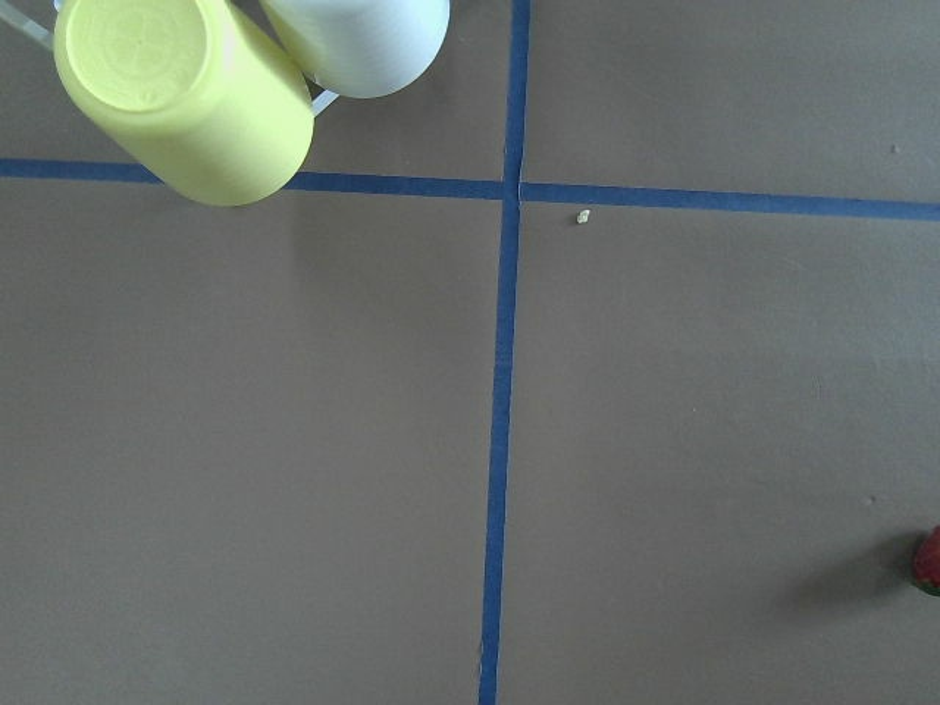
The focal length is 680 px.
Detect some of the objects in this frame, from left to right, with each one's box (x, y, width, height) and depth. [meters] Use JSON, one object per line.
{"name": "yellow cup", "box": [54, 0, 260, 206], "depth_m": 0.211}
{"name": "white cup", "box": [261, 0, 188, 98], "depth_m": 0.248}
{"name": "red strawberry", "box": [914, 526, 26, 70], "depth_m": 0.360}

